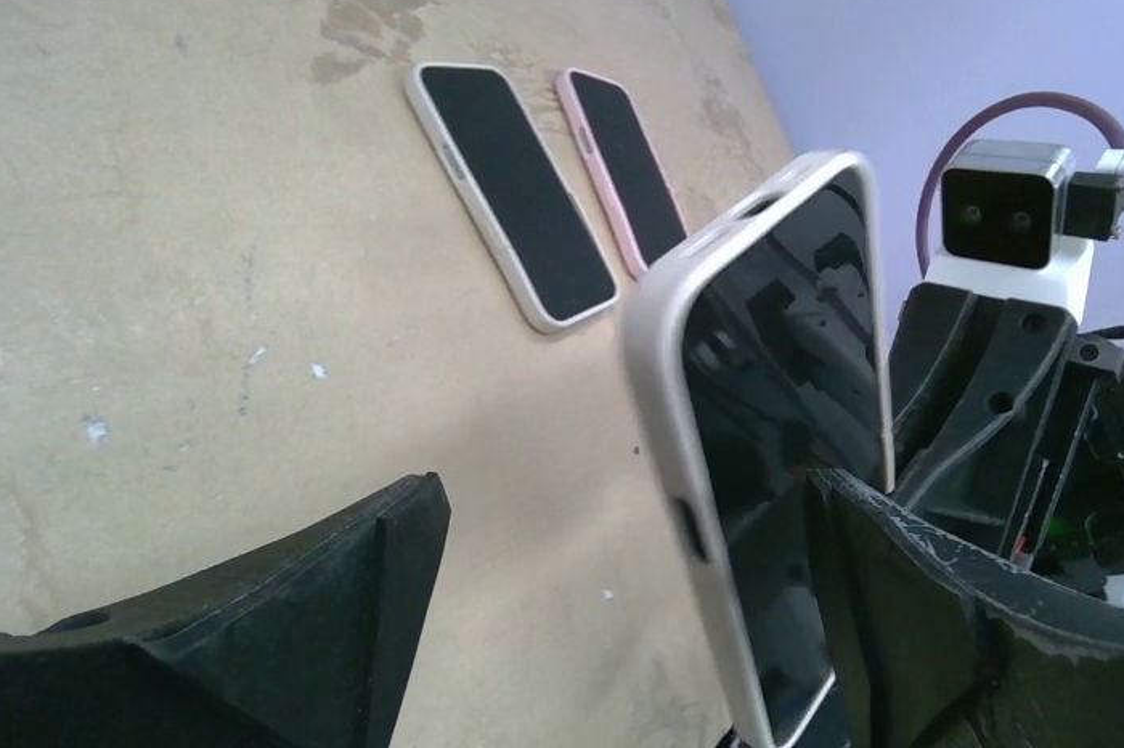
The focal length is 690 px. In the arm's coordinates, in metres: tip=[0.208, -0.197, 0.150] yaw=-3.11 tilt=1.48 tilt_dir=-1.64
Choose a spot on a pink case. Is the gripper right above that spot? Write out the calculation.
Pink case: at (610, 203)
Where the gripper would land: (626, 485)
Error right in the picture ≈ 0.106 m, ignoring height (the point only appears left of the landing spot because of the viewpoint)
Error up in the picture ≈ 0.270 m
Picture right, in the arm's axes = (cos(yaw), sin(yaw)) = (cos(-3.11), sin(-3.11)) = (-1.000, -0.032)
Picture up, in the arm's axes = (-sin(yaw), cos(yaw)) = (0.032, -1.000)
Move = error right × picture right + error up × picture up = 0.106 × (-1.000, -0.032) + 0.270 × (0.032, -1.000) = (-0.097, -0.273) m
Target = tip + move = (0.208, -0.197) + (-0.097, -0.273) = (0.111, -0.470) m
Length of the move = √((-0.097)² + (-0.273)²) = 0.290 m
Lined up (within 0.02 m)? 0.290 ≥ 0.02, so no
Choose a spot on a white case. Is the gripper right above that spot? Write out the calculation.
White case: at (545, 323)
Where the gripper would land: (626, 485)
Error right in the picture ≈ 0.069 m, ignoring height (the point only appears left of the landing spot because of the viewpoint)
Error up in the picture ≈ 0.154 m
Picture right, in the arm's axes = (cos(yaw), sin(yaw)) = (cos(-3.11), sin(-3.11)) = (-1.000, -0.032)
Picture up, in the arm's axes = (-sin(yaw), cos(yaw)) = (0.032, -1.000)
Move = error right × picture right + error up × picture up = 0.069 × (-1.000, -0.032) + 0.154 × (0.032, -1.000) = (-0.064, -0.156) m
Target = tip + move = (0.208, -0.197) + (-0.064, -0.156) = (0.144, -0.353) m
Length of the move = √((-0.064)² + (-0.156)²) = 0.169 m
Lined up (within 0.02 m)? 0.169 ≥ 0.02, so no
